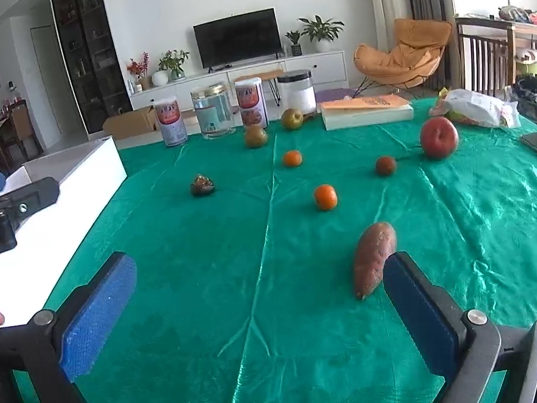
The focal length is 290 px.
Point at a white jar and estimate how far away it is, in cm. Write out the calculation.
Pixel: (297, 90)
Edge pixels: (281, 95), (313, 90)
Size in the image = sqrt((313 - 281)**2 + (95 - 90)**2) = 32 px
Actual size ~ 7.9 cm
Distance from the camera = focal length * actual size / size in the image = 290 * 7.9 / 32 = 71.6 cm
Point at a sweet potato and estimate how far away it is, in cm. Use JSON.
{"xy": [376, 244], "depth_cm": 25.3}
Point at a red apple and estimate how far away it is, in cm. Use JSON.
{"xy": [439, 139], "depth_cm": 39.3}
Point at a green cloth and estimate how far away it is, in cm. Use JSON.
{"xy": [244, 348], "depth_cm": 22.0}
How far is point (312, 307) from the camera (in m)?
0.246
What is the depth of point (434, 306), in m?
0.070
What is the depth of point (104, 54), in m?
2.894
